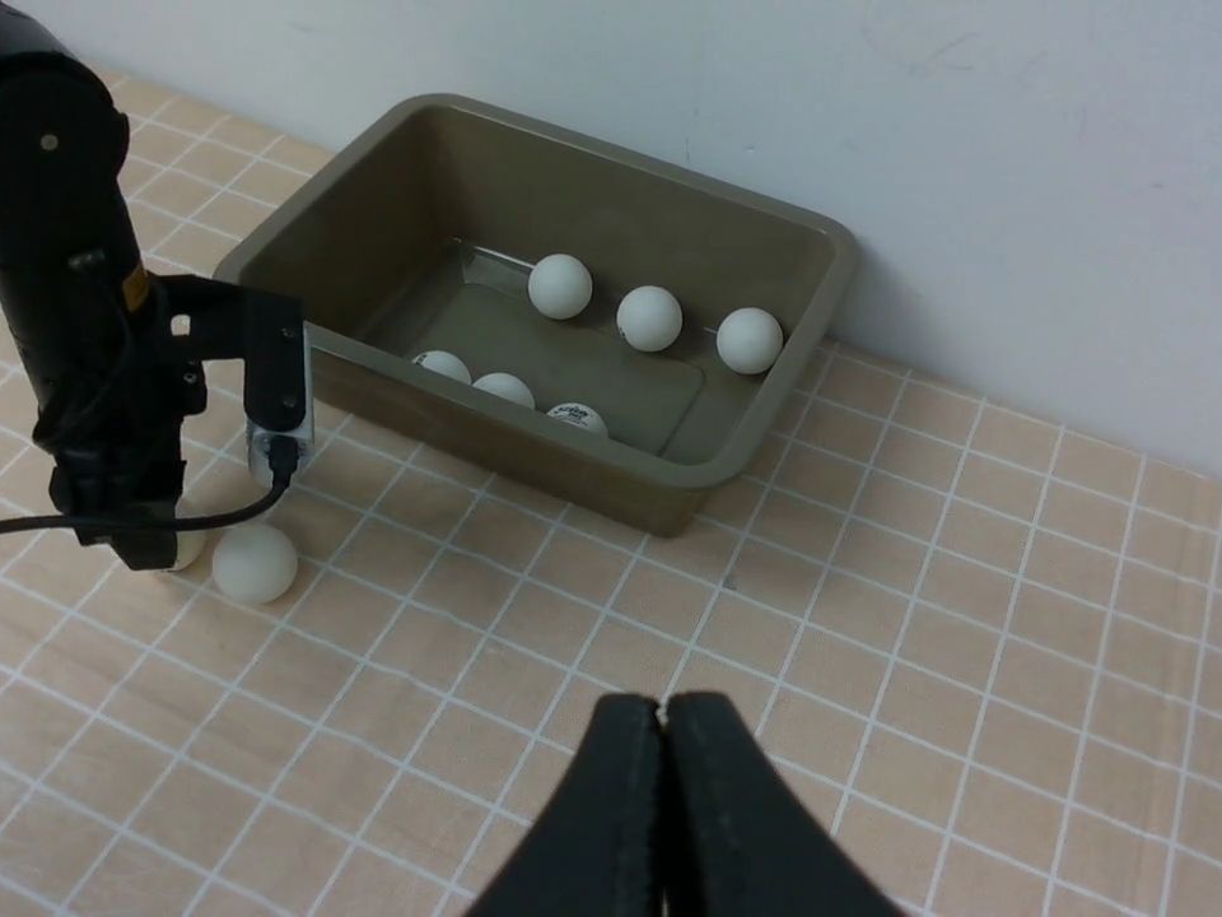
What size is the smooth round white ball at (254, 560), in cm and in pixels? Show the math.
True span ≈ 4.0 cm
Edge pixels: (254, 525), (254, 604)
Apparent span = 604 - 525 = 79 px
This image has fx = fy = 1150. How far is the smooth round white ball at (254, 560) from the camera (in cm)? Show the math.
Depth = focal length · true span / apparent span = 1150 · 4.0 / 79 = 58.2 cm
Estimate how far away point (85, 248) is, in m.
0.423
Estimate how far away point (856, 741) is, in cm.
56.0
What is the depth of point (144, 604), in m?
0.592
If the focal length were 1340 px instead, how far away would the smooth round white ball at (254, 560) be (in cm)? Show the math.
Depth = focal length · true span / apparent span = 1340 · 4.0 / 79 = 67.8 cm
